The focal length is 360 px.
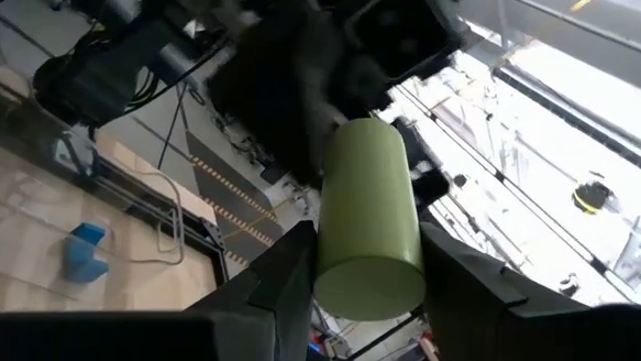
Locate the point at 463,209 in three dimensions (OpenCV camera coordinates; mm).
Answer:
(1648, 335, 4017)

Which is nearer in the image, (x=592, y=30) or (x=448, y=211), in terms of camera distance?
(x=592, y=30)

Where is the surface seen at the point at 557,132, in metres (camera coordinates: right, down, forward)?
(2.321, -0.467, 3.344)

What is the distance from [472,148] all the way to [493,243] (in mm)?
1091

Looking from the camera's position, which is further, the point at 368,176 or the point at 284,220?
the point at 284,220

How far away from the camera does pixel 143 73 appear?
0.482 meters

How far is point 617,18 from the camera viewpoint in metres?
2.473

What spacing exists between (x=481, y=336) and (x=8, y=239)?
0.483 metres

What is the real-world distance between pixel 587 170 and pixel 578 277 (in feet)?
3.415

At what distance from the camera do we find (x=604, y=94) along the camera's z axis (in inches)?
114.31

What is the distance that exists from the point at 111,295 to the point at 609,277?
154.32 inches

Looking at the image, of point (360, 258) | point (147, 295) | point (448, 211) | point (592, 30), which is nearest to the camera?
point (360, 258)

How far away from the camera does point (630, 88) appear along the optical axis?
2.670 m

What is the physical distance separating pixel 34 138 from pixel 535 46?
387.2cm

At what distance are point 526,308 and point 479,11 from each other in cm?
425.9

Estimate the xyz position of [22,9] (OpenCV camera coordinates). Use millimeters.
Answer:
(-2201, -1264, 2658)

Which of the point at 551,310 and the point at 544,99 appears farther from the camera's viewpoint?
the point at 544,99

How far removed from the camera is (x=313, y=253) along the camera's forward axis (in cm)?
9.0

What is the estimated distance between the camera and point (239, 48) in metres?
0.154

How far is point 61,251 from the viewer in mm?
432

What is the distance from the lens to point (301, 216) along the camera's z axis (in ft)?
17.472

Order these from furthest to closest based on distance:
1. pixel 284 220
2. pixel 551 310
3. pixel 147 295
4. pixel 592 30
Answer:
pixel 284 220
pixel 592 30
pixel 147 295
pixel 551 310

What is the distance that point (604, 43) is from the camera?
8.701 ft
